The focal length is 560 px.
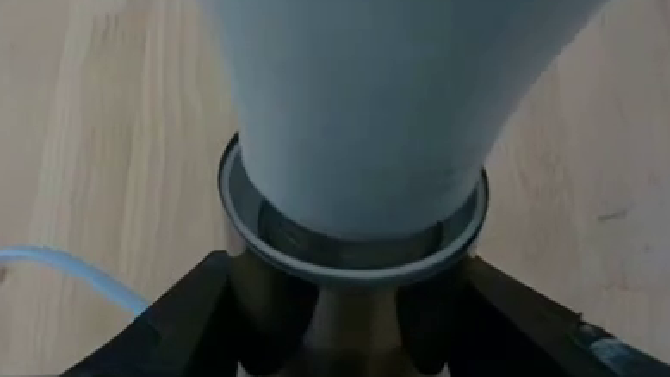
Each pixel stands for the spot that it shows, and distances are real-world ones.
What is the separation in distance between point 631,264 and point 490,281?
12.3 cm

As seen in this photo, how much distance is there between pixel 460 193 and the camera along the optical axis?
0.238ft

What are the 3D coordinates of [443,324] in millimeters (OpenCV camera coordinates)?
(16, 20, 85)

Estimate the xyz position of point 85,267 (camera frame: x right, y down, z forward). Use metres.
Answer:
(-0.099, 0.031, 0.213)

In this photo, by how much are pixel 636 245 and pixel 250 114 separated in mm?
172

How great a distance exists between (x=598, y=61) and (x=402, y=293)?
0.573 feet

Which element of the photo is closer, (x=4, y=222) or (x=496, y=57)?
(x=496, y=57)

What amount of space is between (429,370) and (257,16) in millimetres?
61

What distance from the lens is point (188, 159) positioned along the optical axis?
0.731 feet

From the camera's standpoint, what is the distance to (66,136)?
23.3cm

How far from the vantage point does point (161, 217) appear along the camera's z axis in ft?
0.713

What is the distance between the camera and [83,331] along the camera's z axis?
20.8cm

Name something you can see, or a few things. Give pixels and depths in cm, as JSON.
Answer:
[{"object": "metal collar", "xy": [353, 240], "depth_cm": 7.0}]

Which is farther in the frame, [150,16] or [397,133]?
[150,16]

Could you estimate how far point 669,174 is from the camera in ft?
0.648

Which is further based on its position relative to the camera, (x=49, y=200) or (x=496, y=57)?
(x=49, y=200)

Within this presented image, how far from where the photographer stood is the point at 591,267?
0.192 metres

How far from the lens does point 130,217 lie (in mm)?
219
